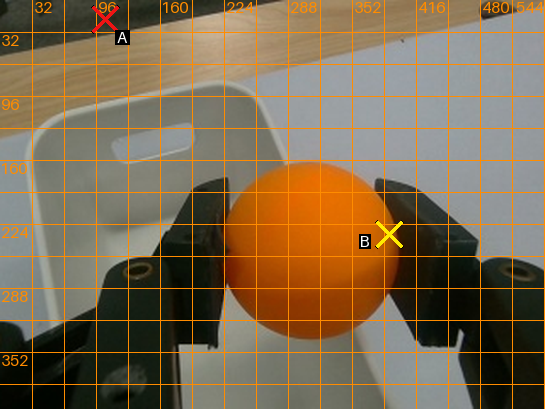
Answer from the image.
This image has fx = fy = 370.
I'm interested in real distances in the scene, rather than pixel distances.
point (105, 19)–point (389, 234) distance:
159.2 cm
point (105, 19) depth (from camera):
136.0 cm
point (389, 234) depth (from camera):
8.9 cm
